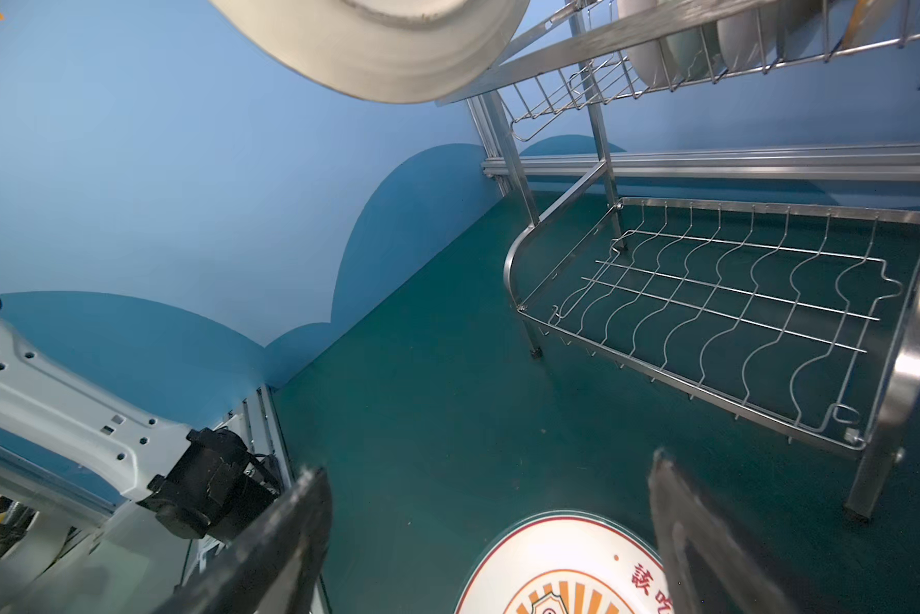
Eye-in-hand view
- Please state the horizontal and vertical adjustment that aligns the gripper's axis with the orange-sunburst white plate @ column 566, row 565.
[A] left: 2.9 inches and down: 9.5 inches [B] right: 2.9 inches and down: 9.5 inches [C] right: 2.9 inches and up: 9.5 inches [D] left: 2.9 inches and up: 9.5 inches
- [B]
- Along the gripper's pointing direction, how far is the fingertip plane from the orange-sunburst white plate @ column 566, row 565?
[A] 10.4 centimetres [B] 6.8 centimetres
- [A]
